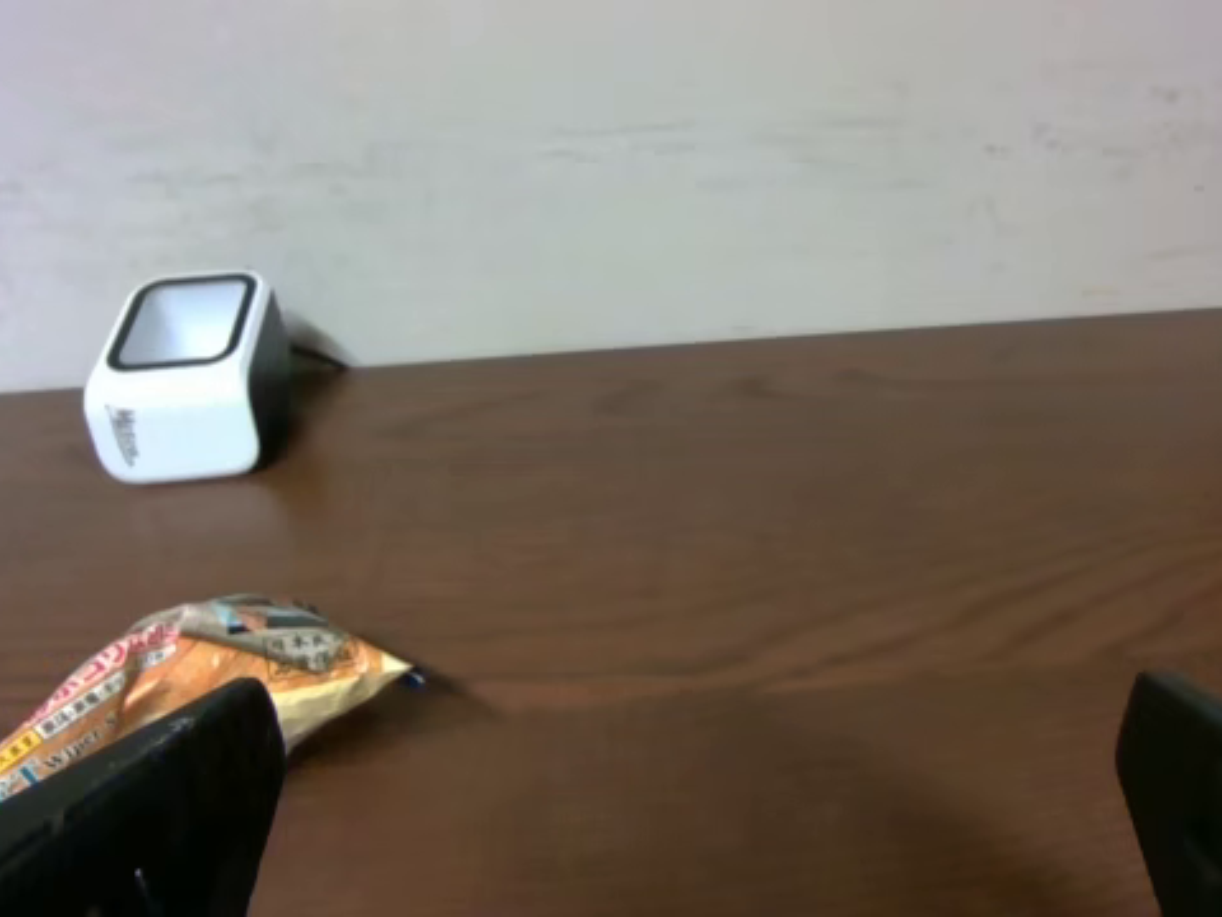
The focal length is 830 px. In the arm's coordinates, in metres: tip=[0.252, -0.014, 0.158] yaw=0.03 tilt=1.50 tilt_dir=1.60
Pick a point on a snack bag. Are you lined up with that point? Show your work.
Snack bag: at (161, 689)
Spot straight below the gripper: below the picture
Offset right in the picture ≈ -0.162 m
Offset up in the picture ≈ 0.112 m
Picture right, in the arm's axes = (cos(yaw), sin(yaw)) = (cos(0.03), sin(0.03)) = (1.000, 0.030)
Picture up, in the arm's axes = (-sin(yaw), cos(yaw)) = (-0.030, 1.000)
Move = offset right × picture right + offset up × picture up = -0.162 × (1.000, 0.030) + 0.112 × (-0.030, 1.000) = (-0.165, 0.107) m
New position = tip + move = (0.252, -0.014) + (-0.165, 0.107) = (0.087, 0.093) m
Length of the move = √((-0.165)² + 0.107²) = 0.197 m
Lined up (within 0.02 m)? 0.197 ≥ 0.02, so no
